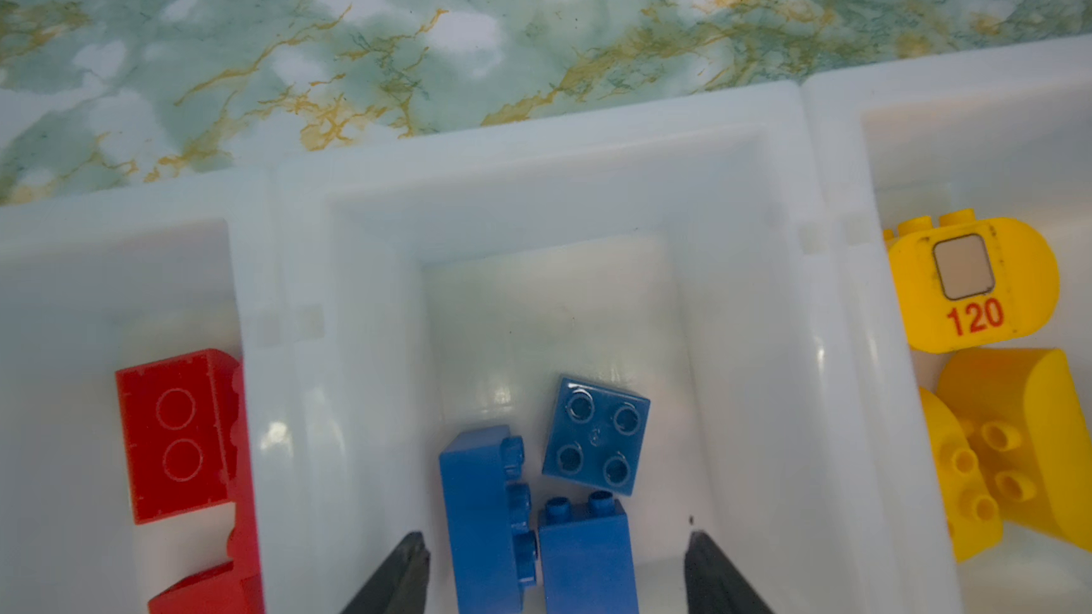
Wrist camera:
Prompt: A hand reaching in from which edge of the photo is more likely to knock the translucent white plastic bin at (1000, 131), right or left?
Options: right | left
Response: right

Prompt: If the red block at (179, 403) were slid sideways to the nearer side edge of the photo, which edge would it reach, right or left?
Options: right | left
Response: left

